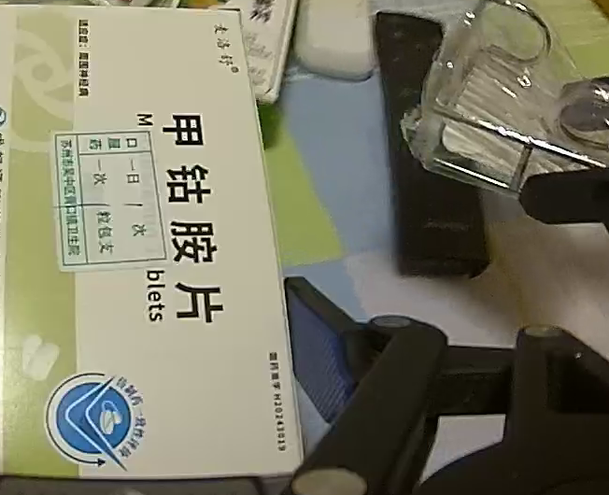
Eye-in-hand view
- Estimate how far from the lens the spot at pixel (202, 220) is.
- 149 millimetres
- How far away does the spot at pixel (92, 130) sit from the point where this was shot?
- 149 millimetres
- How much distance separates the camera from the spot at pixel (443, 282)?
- 284 millimetres
